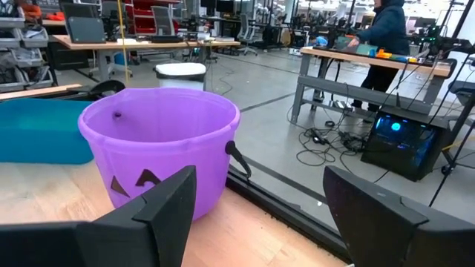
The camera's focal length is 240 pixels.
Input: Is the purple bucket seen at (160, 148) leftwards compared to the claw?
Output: Yes
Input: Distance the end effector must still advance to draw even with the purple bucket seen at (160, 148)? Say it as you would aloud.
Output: Four inches
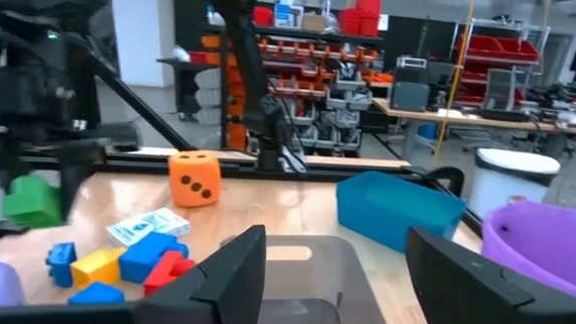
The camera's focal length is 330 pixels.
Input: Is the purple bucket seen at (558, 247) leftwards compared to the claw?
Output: No
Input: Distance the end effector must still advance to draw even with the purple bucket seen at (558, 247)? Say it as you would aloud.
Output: Eight inches
